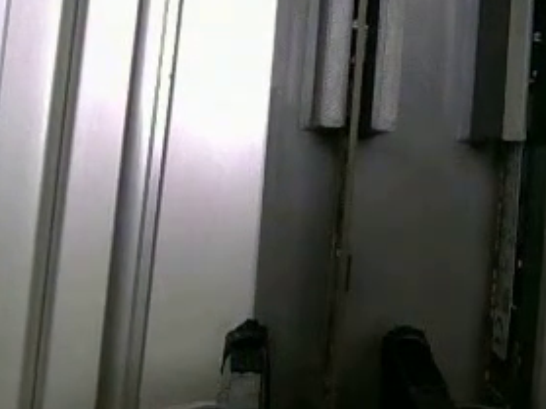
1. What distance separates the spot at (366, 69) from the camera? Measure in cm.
15.5 cm
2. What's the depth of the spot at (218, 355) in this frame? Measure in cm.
18.0 cm
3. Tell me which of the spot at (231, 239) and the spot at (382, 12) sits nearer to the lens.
The spot at (382, 12)
